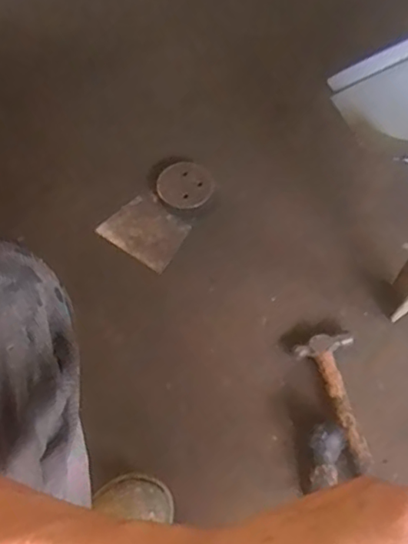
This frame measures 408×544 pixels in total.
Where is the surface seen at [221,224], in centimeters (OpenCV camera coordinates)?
(2.6, -6.8, 84.3)

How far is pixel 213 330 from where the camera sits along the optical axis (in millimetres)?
764

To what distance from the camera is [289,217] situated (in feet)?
2.783

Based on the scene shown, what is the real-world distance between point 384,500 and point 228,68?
0.888m

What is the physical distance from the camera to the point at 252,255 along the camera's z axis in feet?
2.686

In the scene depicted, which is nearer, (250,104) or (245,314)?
(245,314)

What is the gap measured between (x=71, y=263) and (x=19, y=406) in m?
0.490

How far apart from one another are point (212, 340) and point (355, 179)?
1.113 feet

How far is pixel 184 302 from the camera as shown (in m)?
0.785

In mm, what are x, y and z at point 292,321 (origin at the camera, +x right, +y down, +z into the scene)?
(115, 65, 770)

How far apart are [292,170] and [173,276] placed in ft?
0.820

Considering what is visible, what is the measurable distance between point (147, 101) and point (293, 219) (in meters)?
0.327

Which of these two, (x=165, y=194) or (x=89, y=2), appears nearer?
(x=165, y=194)

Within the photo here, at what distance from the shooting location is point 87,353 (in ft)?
2.432

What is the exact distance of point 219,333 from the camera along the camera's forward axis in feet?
2.504

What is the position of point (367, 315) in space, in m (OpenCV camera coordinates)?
(0.213, 0.056, 0.771)

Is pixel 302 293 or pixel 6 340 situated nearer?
pixel 6 340

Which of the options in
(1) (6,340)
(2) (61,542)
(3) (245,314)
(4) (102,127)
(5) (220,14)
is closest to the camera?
(2) (61,542)

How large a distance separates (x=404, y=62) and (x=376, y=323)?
0.470 m

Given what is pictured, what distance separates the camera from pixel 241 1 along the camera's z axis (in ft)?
3.492

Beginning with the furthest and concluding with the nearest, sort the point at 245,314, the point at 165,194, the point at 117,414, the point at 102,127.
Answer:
1. the point at 102,127
2. the point at 165,194
3. the point at 245,314
4. the point at 117,414

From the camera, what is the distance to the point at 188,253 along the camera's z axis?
32.37 inches

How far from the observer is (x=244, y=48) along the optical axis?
1.018 meters
